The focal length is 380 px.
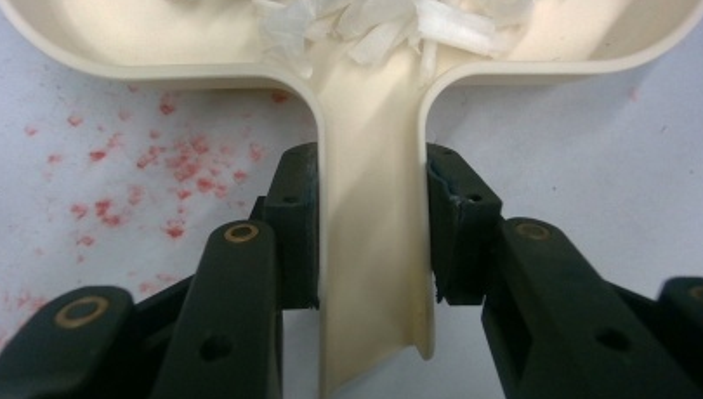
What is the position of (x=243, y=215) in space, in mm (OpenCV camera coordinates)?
(-32, 5, 113)

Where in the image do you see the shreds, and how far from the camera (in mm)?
[368,18], 93 mm

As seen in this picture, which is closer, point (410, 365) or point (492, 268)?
point (492, 268)

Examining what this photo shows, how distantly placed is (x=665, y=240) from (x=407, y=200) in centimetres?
9.9

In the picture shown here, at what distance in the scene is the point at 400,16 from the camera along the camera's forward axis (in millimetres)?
94

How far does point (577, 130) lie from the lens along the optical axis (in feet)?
0.40

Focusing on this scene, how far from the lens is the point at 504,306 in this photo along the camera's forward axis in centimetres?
6.2

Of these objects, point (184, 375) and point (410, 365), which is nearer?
point (184, 375)

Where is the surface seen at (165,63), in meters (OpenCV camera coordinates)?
(-0.047, -0.035, 0.095)

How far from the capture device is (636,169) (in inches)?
4.86

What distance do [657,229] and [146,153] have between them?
0.16m

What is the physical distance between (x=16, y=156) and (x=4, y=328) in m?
0.05

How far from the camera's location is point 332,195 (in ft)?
0.30

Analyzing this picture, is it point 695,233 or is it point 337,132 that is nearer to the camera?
point 337,132

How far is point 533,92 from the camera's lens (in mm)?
118

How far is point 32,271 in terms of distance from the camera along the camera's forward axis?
0.11 meters

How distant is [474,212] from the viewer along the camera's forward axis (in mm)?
64

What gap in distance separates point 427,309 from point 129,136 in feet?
0.31
